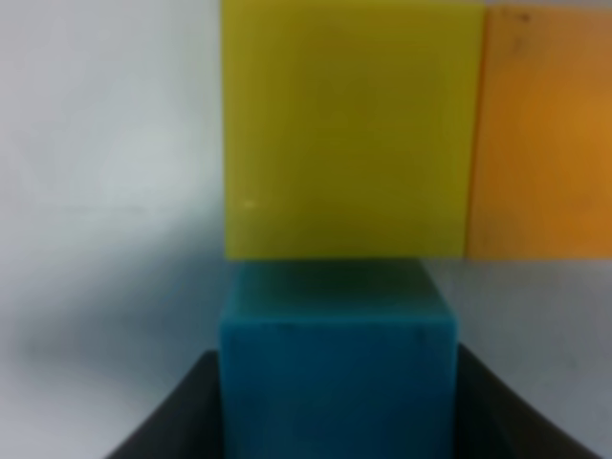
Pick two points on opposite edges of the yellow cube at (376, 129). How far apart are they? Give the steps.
Actual size: about 4.3 cm
Endpoints: (225, 129), (473, 129)
Size in pixels = 473 - 225 = 248 px
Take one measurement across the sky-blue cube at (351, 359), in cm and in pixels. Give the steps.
Actual size: about 3.9 cm
Endpoints: (221, 359), (455, 359)
Size in pixels = 455 - 221 = 234 px
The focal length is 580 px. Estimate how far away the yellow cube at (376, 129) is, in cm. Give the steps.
Depth = focal length * actual size / size in pixels = 580 * 4.3 / 248 = 10.1 cm
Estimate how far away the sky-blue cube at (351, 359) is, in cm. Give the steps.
Depth = focal length * actual size / size in pixels = 580 * 3.9 / 234 = 9.7 cm
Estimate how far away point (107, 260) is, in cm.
12.9
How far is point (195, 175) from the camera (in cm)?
12.6
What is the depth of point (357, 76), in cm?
9.7
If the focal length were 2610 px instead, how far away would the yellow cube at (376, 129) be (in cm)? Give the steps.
Depth = focal length * actual size / size in pixels = 2610 * 4.3 / 248 = 45.3 cm
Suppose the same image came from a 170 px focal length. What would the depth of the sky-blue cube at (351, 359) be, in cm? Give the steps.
Depth = focal length * actual size / size in pixels = 170 * 3.9 / 234 = 2.8 cm
